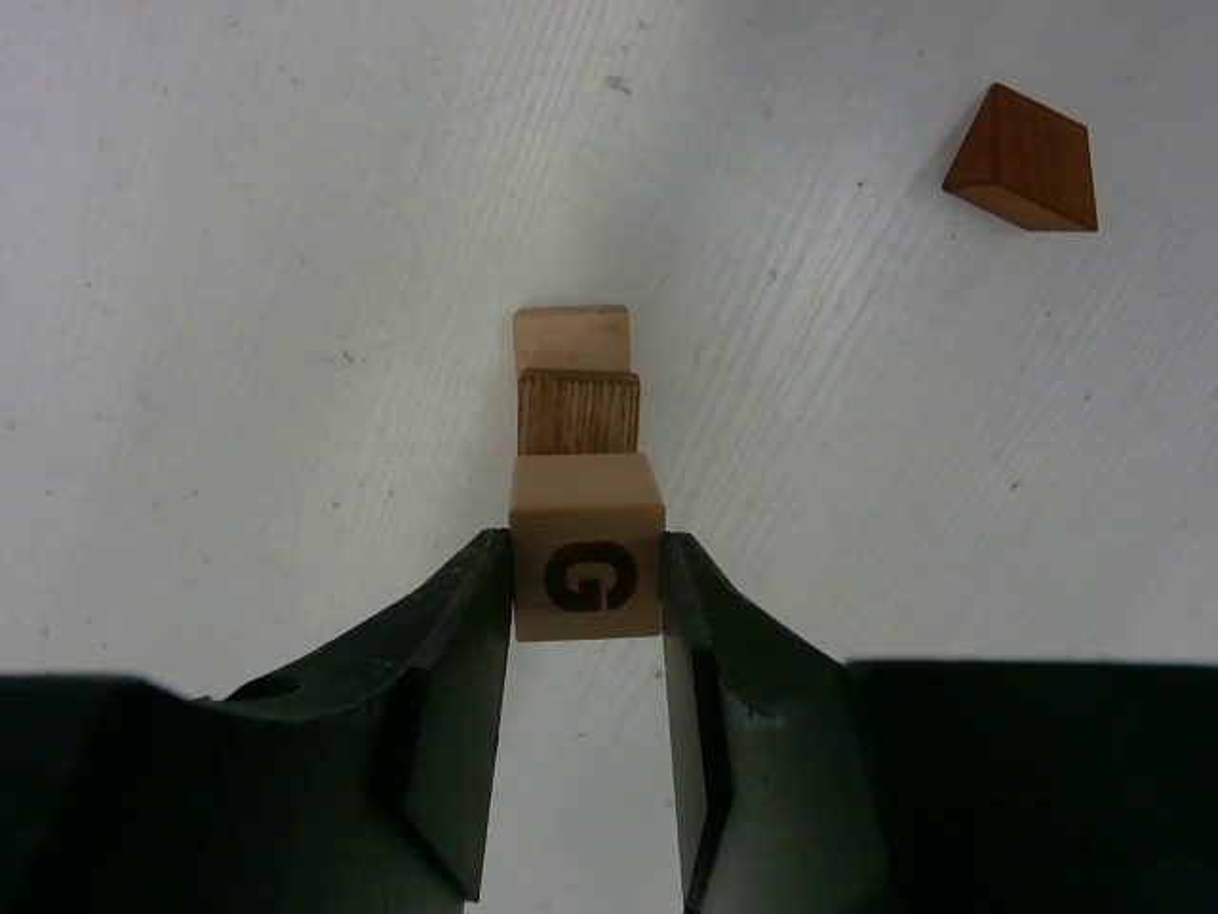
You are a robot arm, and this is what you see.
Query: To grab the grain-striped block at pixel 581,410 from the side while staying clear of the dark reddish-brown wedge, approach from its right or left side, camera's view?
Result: left
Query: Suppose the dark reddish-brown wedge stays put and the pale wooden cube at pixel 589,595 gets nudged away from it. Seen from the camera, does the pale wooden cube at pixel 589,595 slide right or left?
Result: left
